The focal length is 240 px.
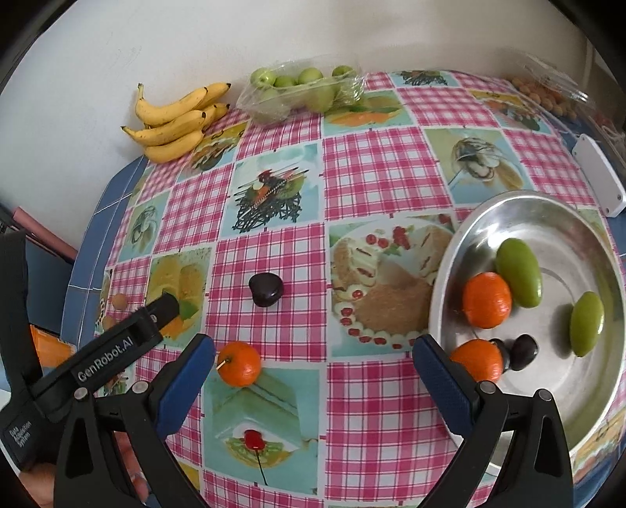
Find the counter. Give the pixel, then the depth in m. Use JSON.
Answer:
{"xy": [372, 164], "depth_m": 0.234}

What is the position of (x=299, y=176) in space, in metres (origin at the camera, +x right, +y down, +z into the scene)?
(-0.014, -0.104, 0.257)

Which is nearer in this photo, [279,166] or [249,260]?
[249,260]

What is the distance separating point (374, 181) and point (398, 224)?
57 millimetres

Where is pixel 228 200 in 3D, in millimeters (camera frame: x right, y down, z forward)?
(-104, -84, 277)

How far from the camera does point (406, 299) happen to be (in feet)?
0.58

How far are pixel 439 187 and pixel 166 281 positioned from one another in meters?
0.33

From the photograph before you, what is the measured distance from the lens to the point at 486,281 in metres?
0.13

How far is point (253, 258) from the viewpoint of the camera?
0.23 metres

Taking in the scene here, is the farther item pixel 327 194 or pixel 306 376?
pixel 327 194

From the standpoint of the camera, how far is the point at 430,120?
236 millimetres

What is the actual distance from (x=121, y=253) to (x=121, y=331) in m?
0.35

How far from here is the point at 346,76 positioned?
237 mm

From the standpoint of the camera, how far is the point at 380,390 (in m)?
0.16

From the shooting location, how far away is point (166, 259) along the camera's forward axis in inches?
10.80

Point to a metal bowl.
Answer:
[561, 254]

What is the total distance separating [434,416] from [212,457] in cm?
20.3

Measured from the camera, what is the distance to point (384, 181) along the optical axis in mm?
223

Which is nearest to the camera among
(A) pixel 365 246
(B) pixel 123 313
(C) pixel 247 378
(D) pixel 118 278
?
(C) pixel 247 378
